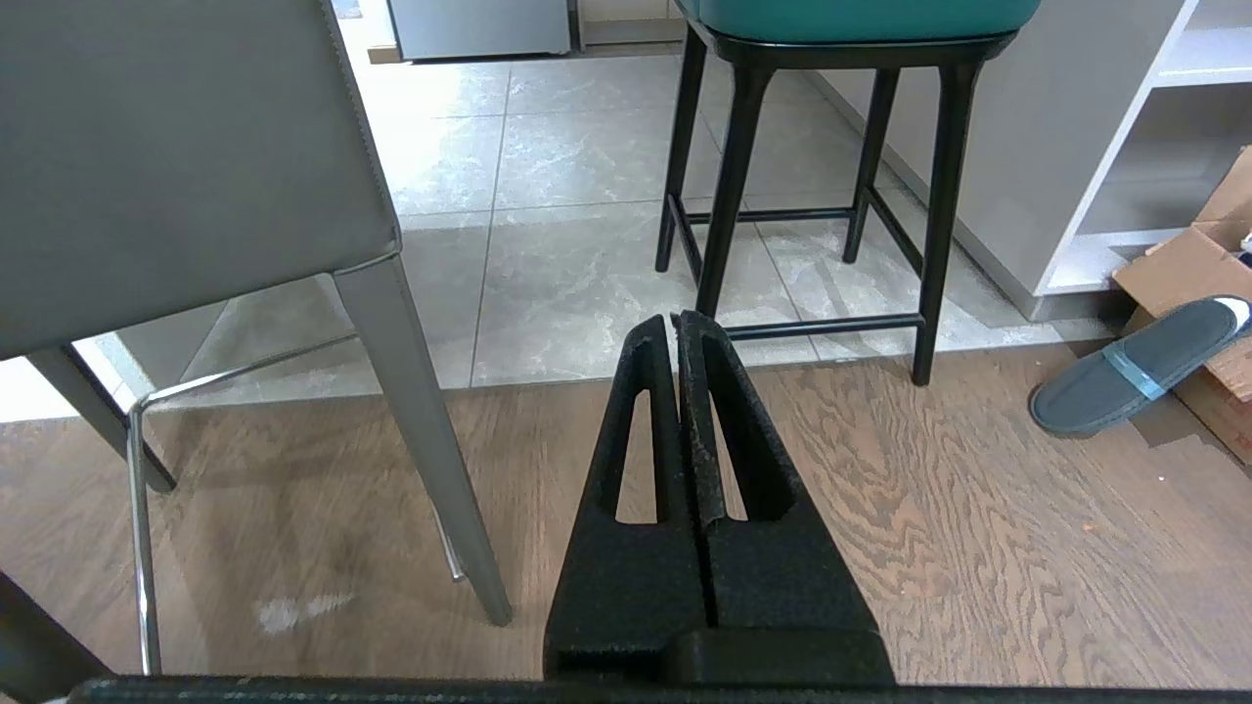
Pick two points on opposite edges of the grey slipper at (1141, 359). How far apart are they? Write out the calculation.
Actual size ≈ 9.5 cm
Edges: (1128, 335), (1160, 395)
Size in the image = sqrt((1160 - 1128)^2 + (395 - 335)^2) = 68 px
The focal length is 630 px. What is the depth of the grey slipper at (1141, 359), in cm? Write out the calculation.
Distance from the camera = focal length * actual size / size in the image = 630 * 9.5 / 68 = 88.0 cm
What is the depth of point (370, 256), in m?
0.405
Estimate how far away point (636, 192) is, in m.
1.524
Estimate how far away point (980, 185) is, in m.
1.156
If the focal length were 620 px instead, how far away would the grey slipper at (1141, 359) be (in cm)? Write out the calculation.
Distance from the camera = focal length * actual size / size in the image = 620 * 9.5 / 68 = 86.6 cm
